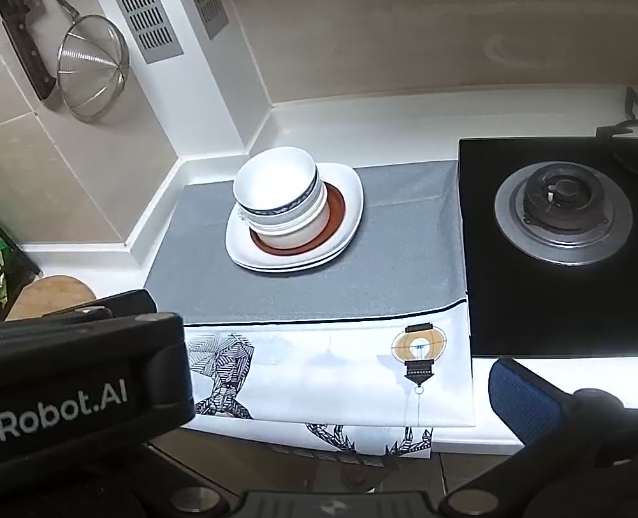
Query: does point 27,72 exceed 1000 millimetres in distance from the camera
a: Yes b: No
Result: b
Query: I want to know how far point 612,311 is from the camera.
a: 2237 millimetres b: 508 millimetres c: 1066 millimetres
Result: b
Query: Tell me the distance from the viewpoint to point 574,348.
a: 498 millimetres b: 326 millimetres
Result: a
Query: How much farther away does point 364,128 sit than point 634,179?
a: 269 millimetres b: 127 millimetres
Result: a
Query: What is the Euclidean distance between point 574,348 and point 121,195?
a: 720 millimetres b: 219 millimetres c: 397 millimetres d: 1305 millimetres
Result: a
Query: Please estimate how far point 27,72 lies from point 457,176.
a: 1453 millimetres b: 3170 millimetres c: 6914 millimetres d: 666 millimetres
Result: d
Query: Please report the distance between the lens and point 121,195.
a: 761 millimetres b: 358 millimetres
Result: a
